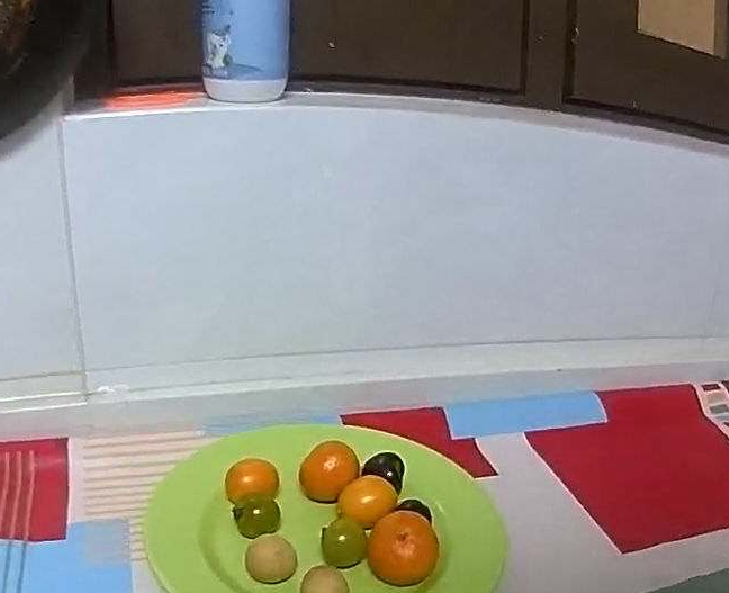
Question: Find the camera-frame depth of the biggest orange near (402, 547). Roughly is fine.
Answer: 36 cm.

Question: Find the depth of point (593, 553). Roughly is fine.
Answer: 42 cm.

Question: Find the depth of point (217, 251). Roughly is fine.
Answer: 47 cm.

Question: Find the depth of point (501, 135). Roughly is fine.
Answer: 51 cm.

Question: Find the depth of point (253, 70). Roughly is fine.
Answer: 44 cm.

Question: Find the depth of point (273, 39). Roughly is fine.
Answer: 45 cm.

